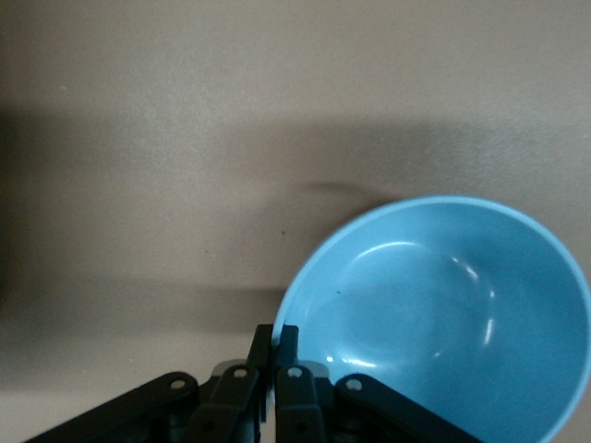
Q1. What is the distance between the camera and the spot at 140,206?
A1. Depth: 17.2 cm.

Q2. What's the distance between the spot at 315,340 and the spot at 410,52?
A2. About 14.5 cm.

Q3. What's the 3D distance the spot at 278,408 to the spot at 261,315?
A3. Roughly 9.4 cm.

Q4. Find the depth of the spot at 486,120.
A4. Close to 16.8 cm.

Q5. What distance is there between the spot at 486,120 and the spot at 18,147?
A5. 21.9 cm or so.

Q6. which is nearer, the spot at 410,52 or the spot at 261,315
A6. It's the spot at 410,52.

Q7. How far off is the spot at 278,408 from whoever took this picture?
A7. That's 9.4 cm.

